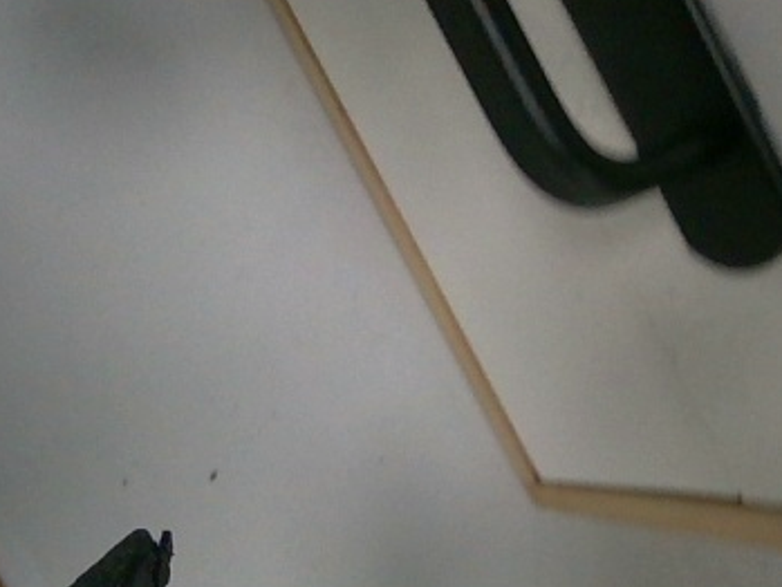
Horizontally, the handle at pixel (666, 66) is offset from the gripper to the right.
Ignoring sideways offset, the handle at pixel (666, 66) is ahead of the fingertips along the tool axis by 3.3 inches.
